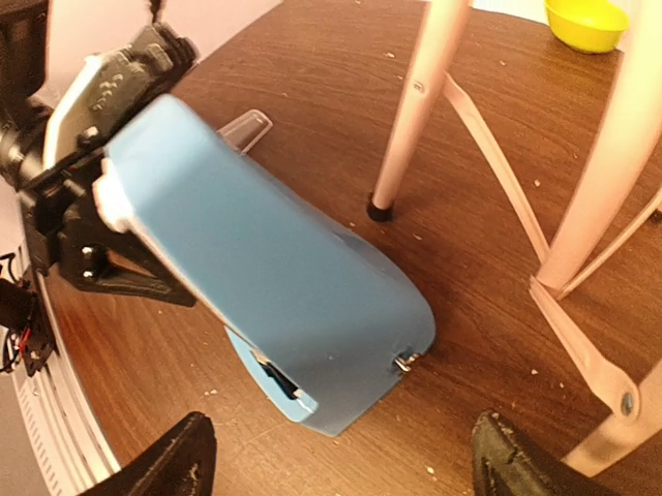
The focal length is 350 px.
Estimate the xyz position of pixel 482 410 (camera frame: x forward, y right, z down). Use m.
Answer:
(0.191, 0.092, 0.104)

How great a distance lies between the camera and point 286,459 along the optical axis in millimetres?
209

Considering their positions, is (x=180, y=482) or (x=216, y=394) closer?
(x=180, y=482)

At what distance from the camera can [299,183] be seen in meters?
0.326

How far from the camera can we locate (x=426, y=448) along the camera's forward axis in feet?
0.622

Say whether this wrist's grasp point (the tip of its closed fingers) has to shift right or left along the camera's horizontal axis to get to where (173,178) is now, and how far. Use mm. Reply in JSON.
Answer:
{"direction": "left", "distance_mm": 39}

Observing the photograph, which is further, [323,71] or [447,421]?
[323,71]

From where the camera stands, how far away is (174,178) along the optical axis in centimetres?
7.3

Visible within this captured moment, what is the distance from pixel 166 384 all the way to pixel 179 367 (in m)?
0.021

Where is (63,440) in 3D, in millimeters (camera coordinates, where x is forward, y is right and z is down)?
(256, -293, 209)

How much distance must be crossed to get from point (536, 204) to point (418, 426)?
18.8cm

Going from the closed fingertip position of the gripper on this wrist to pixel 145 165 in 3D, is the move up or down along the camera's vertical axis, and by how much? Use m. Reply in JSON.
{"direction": "up", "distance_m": 0.073}

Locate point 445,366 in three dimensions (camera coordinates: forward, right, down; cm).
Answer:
(21.3, 7.1, 7.9)

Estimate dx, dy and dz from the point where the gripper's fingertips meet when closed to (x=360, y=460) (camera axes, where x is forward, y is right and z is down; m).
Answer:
(0.105, 0.014, 0.084)

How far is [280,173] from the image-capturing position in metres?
0.340

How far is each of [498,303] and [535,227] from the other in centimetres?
6.9

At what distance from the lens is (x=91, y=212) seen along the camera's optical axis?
5.30 inches

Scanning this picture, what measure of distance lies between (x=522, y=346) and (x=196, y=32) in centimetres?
70.1

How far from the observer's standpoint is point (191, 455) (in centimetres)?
7.8

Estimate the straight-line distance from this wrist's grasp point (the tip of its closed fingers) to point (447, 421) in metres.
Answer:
0.135

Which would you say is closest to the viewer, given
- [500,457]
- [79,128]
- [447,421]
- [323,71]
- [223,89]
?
[500,457]

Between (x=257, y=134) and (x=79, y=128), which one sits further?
(x=257, y=134)

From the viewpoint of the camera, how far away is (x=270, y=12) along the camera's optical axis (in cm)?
59.2

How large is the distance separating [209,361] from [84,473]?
20.0 centimetres

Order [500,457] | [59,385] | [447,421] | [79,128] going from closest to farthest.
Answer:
[500,457], [79,128], [447,421], [59,385]

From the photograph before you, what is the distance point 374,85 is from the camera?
369mm

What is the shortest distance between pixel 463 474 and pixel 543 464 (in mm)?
155
